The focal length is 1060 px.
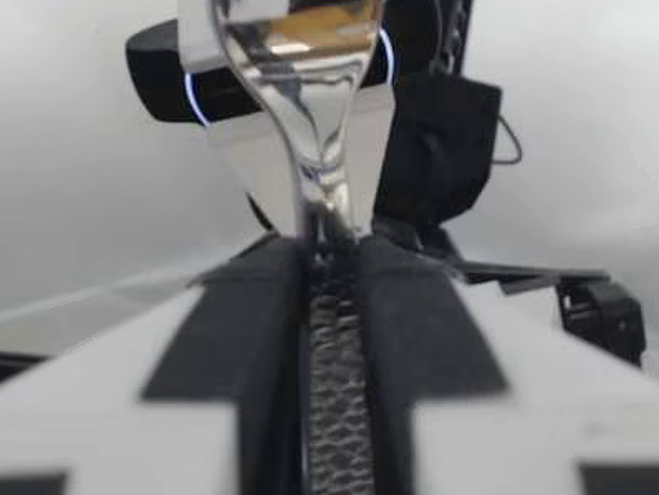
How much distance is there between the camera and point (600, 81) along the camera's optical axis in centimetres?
79.3

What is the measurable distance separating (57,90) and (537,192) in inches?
15.22

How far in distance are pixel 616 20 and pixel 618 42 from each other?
1.6 cm

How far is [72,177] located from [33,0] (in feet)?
0.48

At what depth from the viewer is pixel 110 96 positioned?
0.83 m

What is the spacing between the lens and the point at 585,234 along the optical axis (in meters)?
0.85

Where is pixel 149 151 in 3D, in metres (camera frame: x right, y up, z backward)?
(-0.147, 0.079, -0.865)

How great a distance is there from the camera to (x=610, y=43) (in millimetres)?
780

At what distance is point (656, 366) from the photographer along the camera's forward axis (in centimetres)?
83.1

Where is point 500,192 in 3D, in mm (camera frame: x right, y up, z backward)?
(139, 44, -855)

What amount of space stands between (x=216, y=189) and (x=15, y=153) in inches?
6.58

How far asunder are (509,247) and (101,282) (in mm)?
341

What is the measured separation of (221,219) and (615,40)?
35.8cm

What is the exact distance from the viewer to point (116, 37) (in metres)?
0.81

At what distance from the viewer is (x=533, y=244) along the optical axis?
866mm

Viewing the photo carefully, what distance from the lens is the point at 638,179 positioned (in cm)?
81.6

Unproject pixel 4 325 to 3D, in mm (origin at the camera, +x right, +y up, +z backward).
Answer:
(-255, -61, -836)

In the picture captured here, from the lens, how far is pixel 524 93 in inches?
32.04
